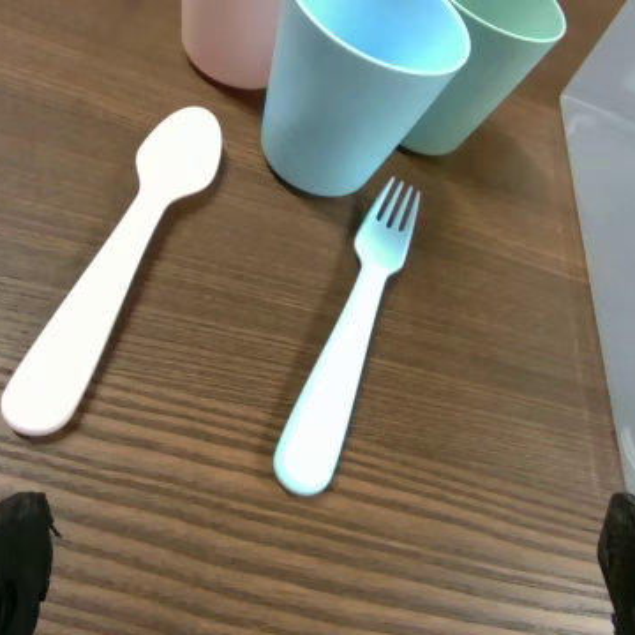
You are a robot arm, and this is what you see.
**If a visual-servo error is the blue cup at (376, 76)'s pixel position minus the white spoon at (180, 149)'s, does the x part of that error point left or right?**
right

**If the image's left-right axis were reversed, which side of the blue cup at (376, 76) would the white spoon at (180, 149) be on: left or right?**
right

